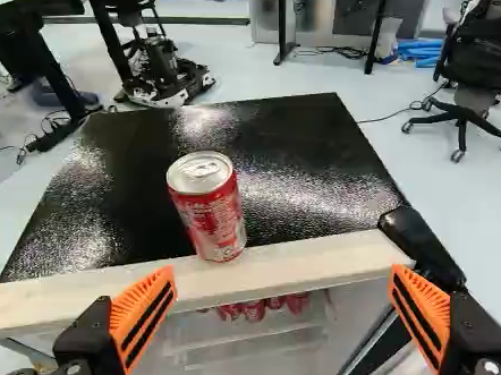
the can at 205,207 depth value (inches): 8.9
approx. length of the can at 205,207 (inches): 4.3
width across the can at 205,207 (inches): 2.1
